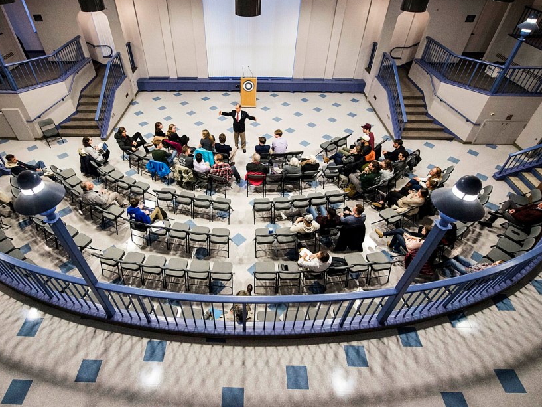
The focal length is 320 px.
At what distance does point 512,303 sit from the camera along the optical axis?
5217mm

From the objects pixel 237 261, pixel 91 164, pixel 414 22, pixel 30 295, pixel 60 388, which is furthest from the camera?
pixel 414 22

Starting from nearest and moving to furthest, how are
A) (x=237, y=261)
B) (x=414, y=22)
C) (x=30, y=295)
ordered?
(x=30, y=295), (x=237, y=261), (x=414, y=22)

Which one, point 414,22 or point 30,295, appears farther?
point 414,22

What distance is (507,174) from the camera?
895cm

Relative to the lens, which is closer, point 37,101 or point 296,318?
point 296,318

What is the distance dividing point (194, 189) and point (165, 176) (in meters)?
0.94

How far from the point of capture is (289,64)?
12683mm

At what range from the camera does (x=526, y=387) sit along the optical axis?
170 inches

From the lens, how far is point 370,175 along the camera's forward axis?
24.9 ft

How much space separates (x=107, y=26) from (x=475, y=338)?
14.1m

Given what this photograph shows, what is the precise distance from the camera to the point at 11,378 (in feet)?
13.4

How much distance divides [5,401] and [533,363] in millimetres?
6936

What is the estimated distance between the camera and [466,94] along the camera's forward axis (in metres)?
9.93

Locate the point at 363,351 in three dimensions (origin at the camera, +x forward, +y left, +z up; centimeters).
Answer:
(469, -132, -213)

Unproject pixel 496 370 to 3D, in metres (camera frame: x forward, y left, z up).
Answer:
(4.46, -3.02, -2.25)

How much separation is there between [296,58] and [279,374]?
11.4 meters

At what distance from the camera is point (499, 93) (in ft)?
31.1

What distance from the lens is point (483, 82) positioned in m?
10.4

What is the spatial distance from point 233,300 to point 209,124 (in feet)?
26.5

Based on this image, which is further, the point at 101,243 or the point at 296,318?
the point at 101,243

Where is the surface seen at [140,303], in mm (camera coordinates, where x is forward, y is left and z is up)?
(4159, 1744, -1321)

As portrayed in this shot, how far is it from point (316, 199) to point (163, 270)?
3.66m
